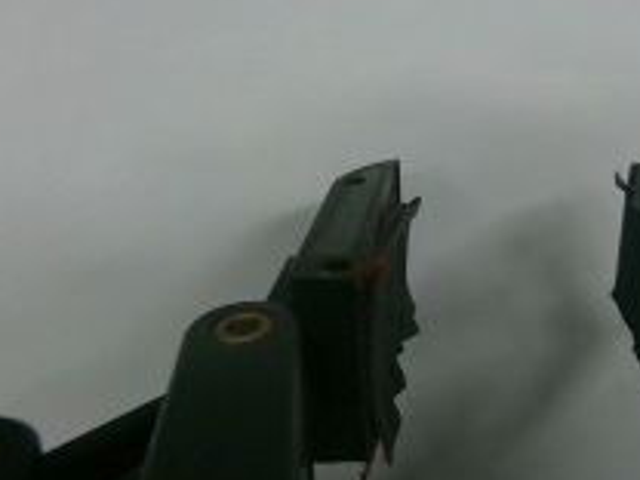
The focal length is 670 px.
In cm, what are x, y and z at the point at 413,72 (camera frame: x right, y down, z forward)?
(1.9, -3.5, 13.6)

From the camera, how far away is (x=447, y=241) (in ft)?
0.395

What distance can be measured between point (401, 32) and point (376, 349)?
0.086 meters

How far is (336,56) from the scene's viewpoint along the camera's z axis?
14.0 centimetres

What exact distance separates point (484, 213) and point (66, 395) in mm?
77

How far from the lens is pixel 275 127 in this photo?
13.5 centimetres

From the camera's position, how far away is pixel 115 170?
13.6cm

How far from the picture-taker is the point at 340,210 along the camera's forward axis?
87mm

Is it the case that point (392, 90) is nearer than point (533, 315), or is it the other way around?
point (533, 315)

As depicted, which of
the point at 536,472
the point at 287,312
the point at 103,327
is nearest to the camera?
the point at 287,312

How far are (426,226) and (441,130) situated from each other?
21mm

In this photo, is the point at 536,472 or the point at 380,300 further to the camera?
the point at 536,472

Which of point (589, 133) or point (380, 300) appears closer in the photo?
point (380, 300)

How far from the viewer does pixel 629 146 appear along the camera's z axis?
123mm

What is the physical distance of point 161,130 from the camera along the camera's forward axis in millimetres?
139

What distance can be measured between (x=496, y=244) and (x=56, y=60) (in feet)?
0.324

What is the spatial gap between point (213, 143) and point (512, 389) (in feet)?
0.240

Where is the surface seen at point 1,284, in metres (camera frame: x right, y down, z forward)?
(-0.054, 0.007, 0.130)

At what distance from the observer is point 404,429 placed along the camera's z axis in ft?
0.360

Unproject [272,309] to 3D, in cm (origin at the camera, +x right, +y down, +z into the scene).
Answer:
(-0.5, 0.7, 7.6)

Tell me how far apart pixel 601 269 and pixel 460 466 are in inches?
1.67

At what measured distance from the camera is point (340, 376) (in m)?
0.076

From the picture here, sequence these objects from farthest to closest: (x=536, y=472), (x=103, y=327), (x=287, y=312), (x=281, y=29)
(x=281, y=29)
(x=103, y=327)
(x=536, y=472)
(x=287, y=312)
